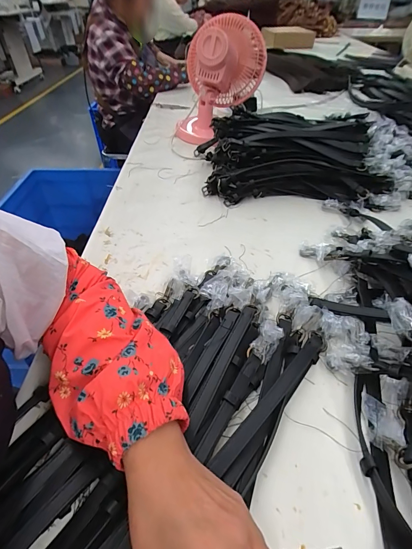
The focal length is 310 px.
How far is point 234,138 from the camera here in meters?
0.627

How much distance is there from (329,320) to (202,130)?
664 mm

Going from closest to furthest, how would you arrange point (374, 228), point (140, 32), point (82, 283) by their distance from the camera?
point (82, 283)
point (374, 228)
point (140, 32)

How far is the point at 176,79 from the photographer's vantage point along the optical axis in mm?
1068

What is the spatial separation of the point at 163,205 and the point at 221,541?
20.66 inches

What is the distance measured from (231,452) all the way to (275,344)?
0.127 meters

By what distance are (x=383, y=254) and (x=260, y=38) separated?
22.88 inches

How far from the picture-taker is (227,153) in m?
0.646

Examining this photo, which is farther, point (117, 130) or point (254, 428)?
point (117, 130)

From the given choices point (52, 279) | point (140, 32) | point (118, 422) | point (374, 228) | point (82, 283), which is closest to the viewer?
point (118, 422)

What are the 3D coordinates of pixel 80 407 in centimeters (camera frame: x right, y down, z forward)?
(-10.5, 11.1, 26.1)

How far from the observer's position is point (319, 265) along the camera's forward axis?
0.493m

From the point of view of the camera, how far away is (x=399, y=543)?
0.807ft

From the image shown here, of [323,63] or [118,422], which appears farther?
[323,63]

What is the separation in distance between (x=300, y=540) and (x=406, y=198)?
2.078 ft

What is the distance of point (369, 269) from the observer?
44.5cm

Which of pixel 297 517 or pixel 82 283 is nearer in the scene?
pixel 297 517

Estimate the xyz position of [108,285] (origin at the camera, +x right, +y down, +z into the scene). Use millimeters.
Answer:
(-110, 13, 351)

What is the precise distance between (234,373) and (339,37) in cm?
220.5

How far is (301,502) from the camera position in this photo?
27.3cm

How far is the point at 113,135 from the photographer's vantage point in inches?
52.80

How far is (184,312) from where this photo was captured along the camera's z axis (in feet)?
1.328

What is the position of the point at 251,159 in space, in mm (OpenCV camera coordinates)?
(94, -238, 646)
